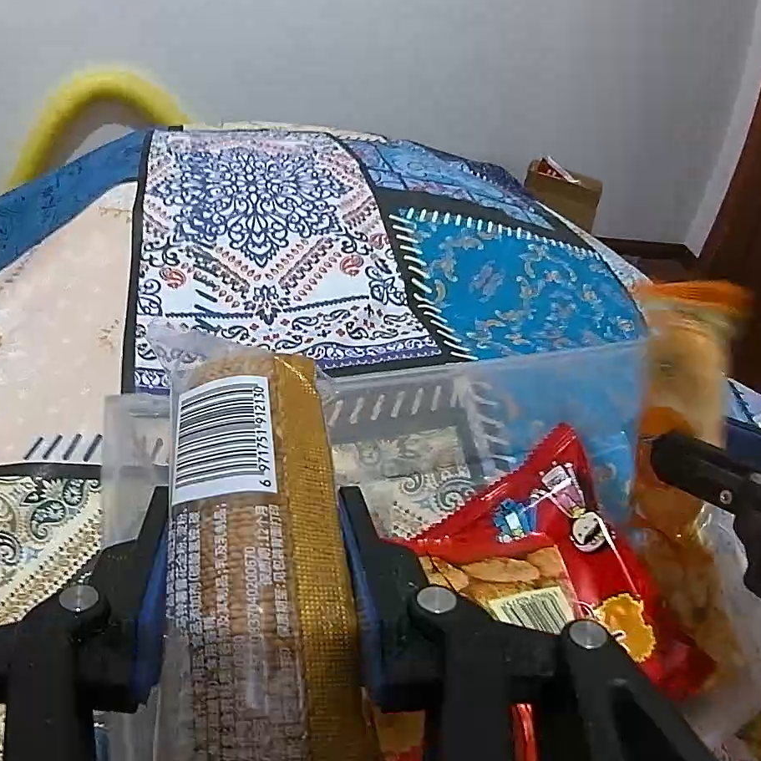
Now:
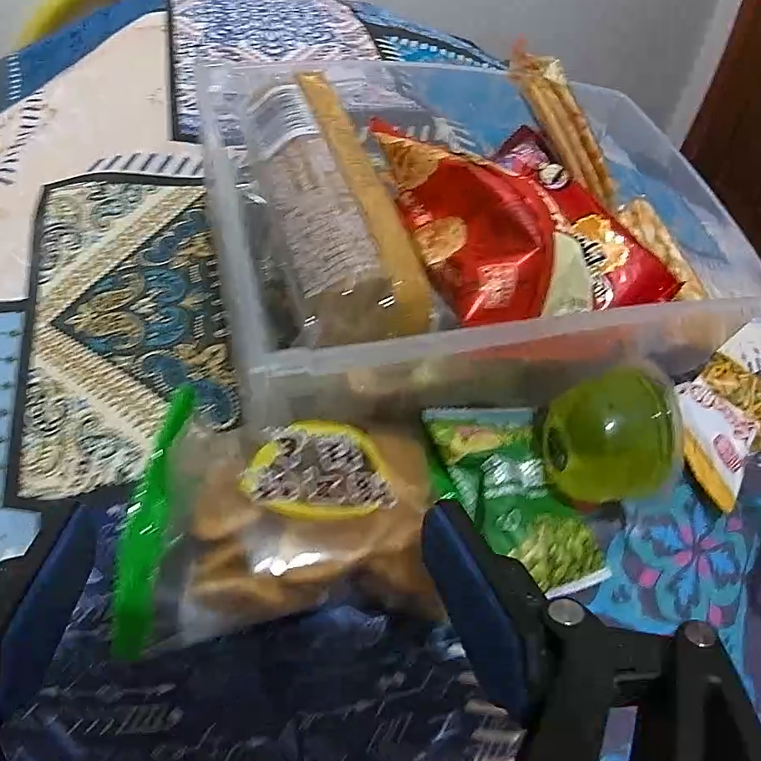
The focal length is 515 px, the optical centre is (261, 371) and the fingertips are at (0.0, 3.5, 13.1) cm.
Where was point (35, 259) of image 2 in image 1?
out of view
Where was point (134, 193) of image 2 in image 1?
[76, 492]
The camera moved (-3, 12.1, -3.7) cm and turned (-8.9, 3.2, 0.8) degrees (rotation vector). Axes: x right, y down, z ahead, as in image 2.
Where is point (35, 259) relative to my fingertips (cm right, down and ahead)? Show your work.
Match in image 1: out of view, so can't triangulate
Depth by eye ≈ 24.0 cm
Right of the camera ≈ -11.5 cm
Down from the camera ≈ -5.7 cm
Offset = (right, down, depth) − fingertips = (-11.5, -5.7, 24.0) − (0.0, 3.5, 13.1) = (-11.5, -9.2, 10.9) cm
Would the fingertips close on that exact spot? no
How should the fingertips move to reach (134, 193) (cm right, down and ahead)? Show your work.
Match in image 1: (76, 492)
Lens distortion: too large to triangulate
Depth by eye ≈ 26.6 cm
Right of the camera ≈ -7.0 cm
Down from the camera ≈ -9.8 cm
Offset = (right, down, depth) − fingertips = (-7.0, -9.8, 26.6) − (0.0, 3.5, 13.1) = (-7.0, -13.3, 13.5) cm
Would the fingertips close on that exact spot? no
